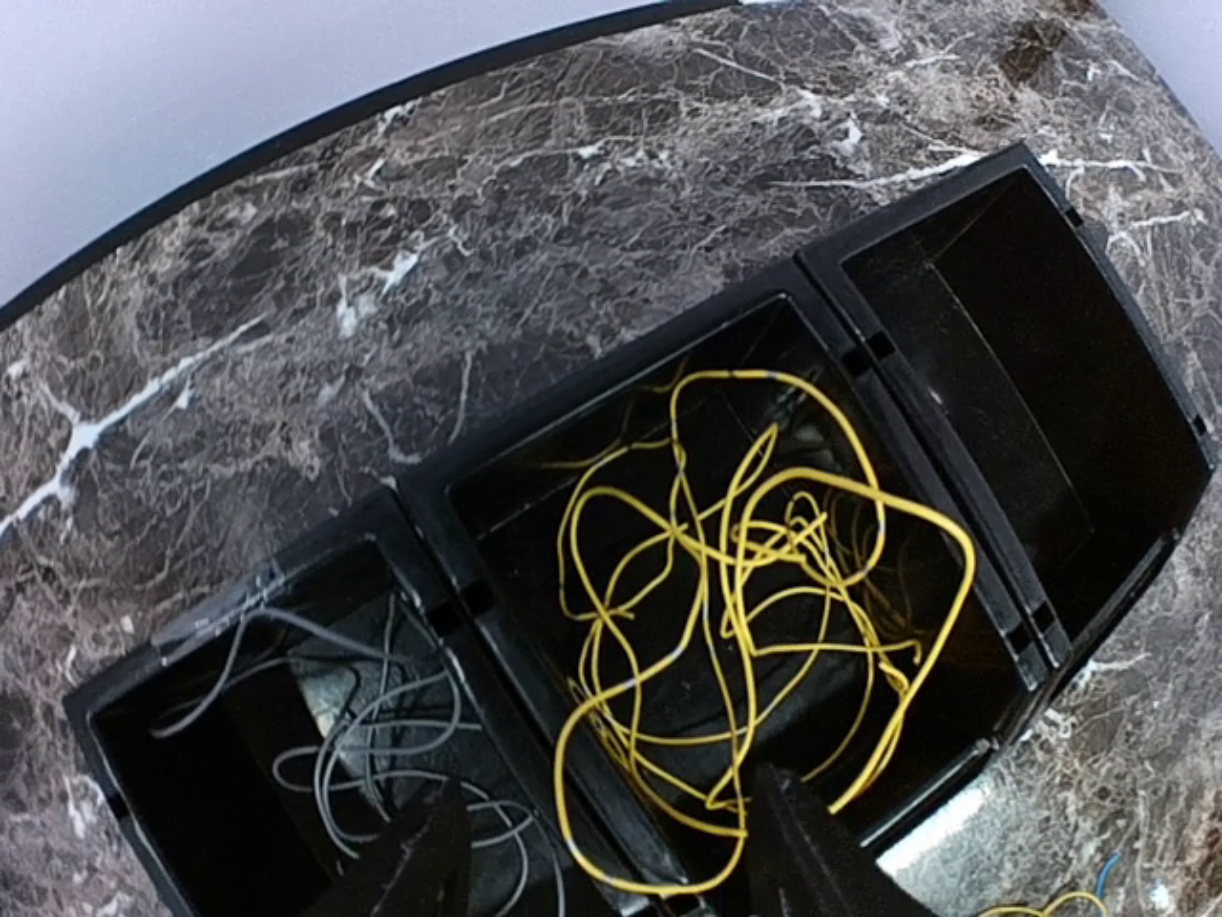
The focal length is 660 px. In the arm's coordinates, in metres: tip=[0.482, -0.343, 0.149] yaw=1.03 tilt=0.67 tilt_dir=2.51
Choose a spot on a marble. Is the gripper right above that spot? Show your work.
Marble: at (396, 281)
Going straight down, the gripper lands at: (594, 752)
Error right in the picture ≈ -0.073 m
Error up in the picture ≈ 0.160 m
Picture right, in the arm's axes = (cos(yaw), sin(yaw)) = (cos(1.03), sin(1.03)) = (0.515, 0.857)
Picture up, in the arm's axes = (-sin(yaw), cos(yaw)) = (-0.857, 0.515)
Move = error right * picture right + error up * picture up = -0.073 * (0.515, 0.857) + 0.160 * (-0.857, 0.515) = (-0.175, 0.020) m
New position = tip + move = (0.482, -0.343) + (-0.175, 0.020) = (0.307, -0.323) m
Distance to move = sqrt((-0.175)^2 + 0.020^2) = 0.176 m
Lined up (within 0.02 m)? 0.176 >= 0.02, so no
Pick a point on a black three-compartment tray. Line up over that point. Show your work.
Black three-compartment tray: at (965, 319)
Going straight down, the gripper lands at: (594, 752)
Error right in the picture ≈ 0.169 m
Error up in the picture ≈ 0.149 m
Picture right, in the arm's axes = (cos(yaw), sin(yaw)) = (cos(1.03), sin(1.03)) = (0.515, 0.857)
Picture up, in the arm's axes = (-sin(yaw), cos(yaw)) = (-0.857, 0.515)
Move = error right * picture right + error up * picture up = 0.169 * (0.515, 0.857) + 0.149 * (-0.857, 0.515) = (-0.041, 0.222) m
New position = tip + move = (0.482, -0.343) + (-0.041, 0.222) = (0.441, -0.121) m
Distance to move = sqrt((-0.041)^2 + 0.222^2) = 0.226 m
Lined up to begin with (within 0.02 m)? 0.226 >= 0.02, so no
